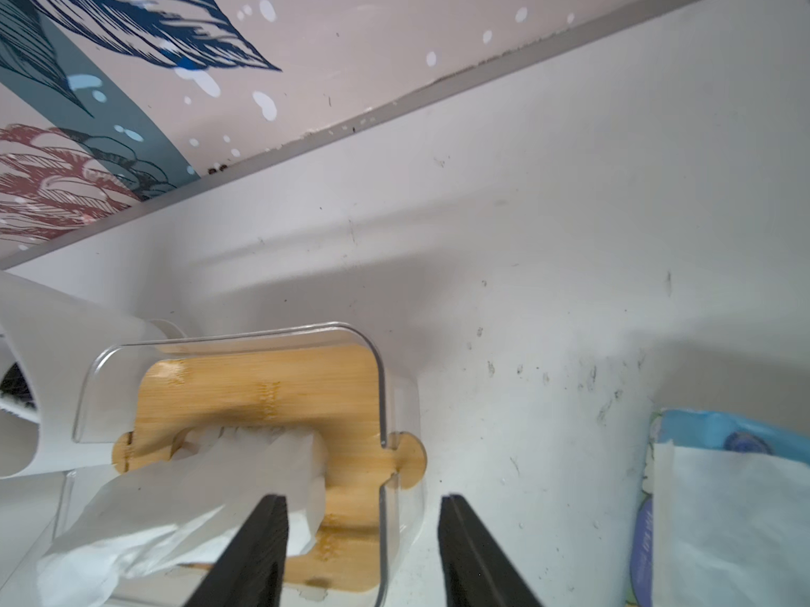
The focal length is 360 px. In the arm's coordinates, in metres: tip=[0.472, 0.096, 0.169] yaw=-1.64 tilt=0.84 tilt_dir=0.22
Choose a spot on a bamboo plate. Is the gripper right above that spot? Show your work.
Bamboo plate: at (266, 392)
Spot straight below the gripper: (413, 481)
Gap right in the picture: about -0.080 m
Gap up in the picture: about 0.041 m
Picture right, in the arm's axes = (cos(yaw), sin(yaw)) = (cos(-1.64), sin(-1.64)) = (-0.069, -0.998)
Picture up, in the arm's axes = (-sin(yaw), cos(yaw)) = (0.998, -0.069)
Move = gap right * picture right + gap up * picture up = -0.080 * (-0.069, -0.998) + 0.041 * (0.998, -0.069) = (0.046, 0.077) m
Target = tip + move = (0.472, 0.096) + (0.046, 0.077) = (0.518, 0.173) m
Length of the move = sqrt(0.046^2 + 0.077^2) = 0.090 m
Lined up (within 0.02 m)? 0.090 >= 0.02, so no
